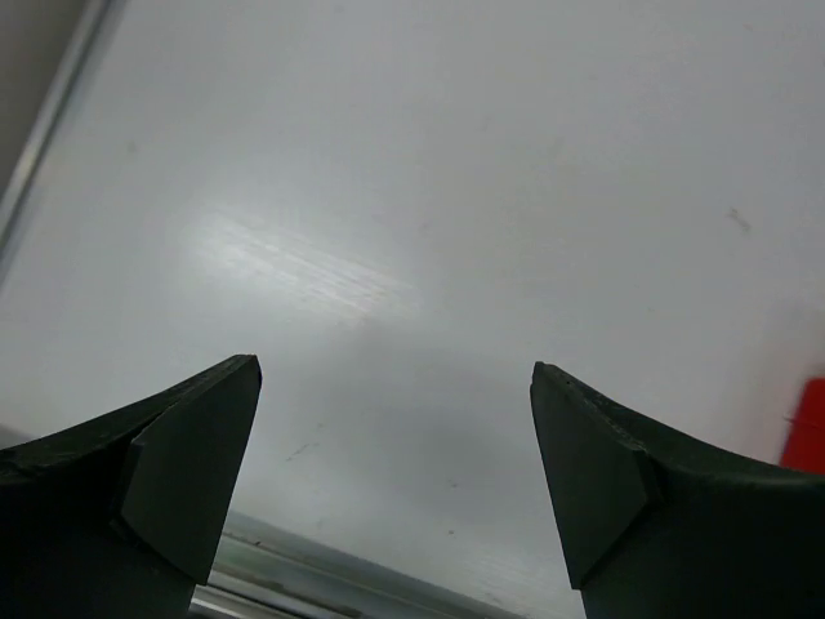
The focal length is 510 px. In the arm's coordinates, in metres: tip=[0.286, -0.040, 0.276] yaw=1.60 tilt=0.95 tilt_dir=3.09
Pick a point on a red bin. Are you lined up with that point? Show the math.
Red bin: pixel (814, 421)
Where the gripper would land if lowered straight down: (370, 353)
Gap right in the picture: about 0.370 m
Gap up in the picture: about -0.054 m
Picture right, in the arm's axes = (cos(yaw), sin(yaw)) = (cos(1.60), sin(1.60)) = (-0.029, 1.000)
Picture up, in the arm's axes = (-sin(yaw), cos(yaw)) = (-1.000, -0.029)
Move = gap right * picture right + gap up * picture up = 0.370 * (-0.029, 1.000) + (-0.054) * (-1.000, -0.029) = (0.043, 0.372) m
New position = tip + move = (0.286, -0.040) + (0.043, 0.372) = (0.329, 0.332) m
Length of the move = sqrt(0.043^2 + 0.372^2) = 0.374 m
Lined up (within 0.02 m)? 0.374 >= 0.02, so no
